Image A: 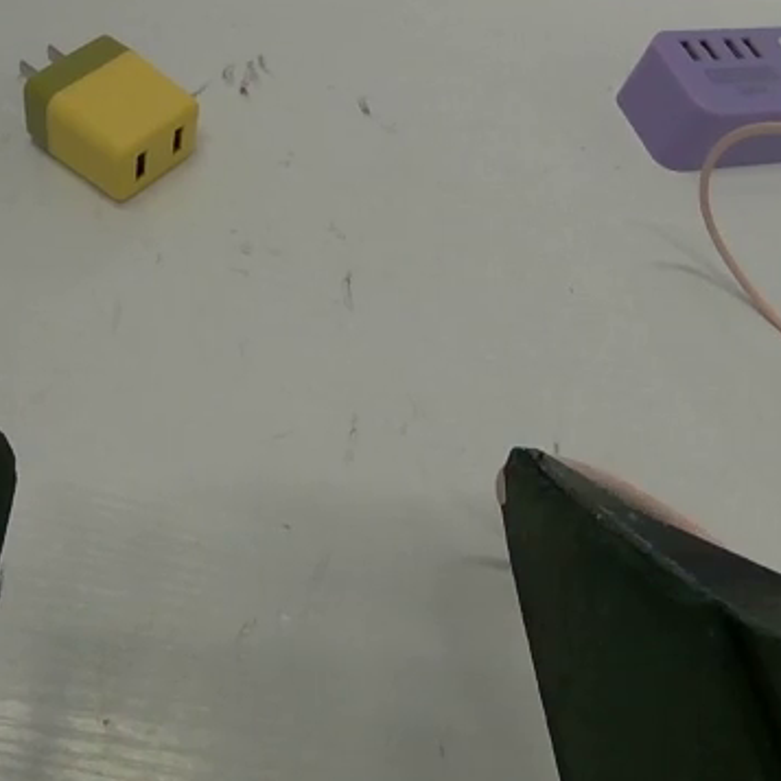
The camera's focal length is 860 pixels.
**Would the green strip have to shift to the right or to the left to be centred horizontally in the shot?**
right

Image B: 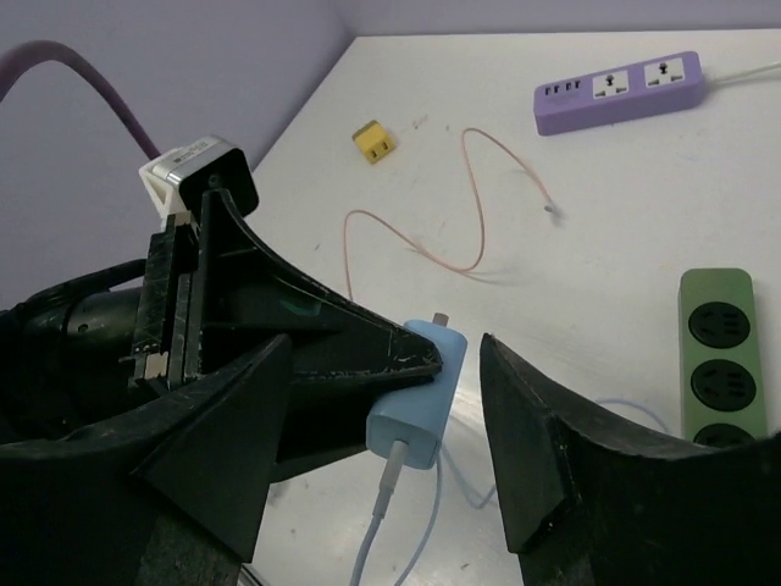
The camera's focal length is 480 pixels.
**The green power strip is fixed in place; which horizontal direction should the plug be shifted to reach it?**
right

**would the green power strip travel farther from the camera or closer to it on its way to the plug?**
farther

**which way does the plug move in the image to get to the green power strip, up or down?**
down

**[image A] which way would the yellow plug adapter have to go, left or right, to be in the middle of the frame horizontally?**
right

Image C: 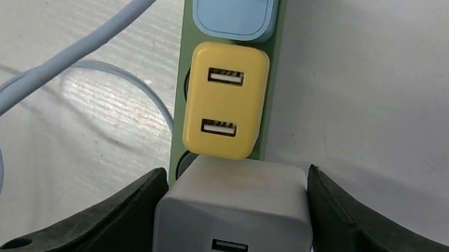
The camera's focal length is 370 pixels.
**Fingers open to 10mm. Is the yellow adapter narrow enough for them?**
no

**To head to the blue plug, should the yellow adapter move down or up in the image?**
up

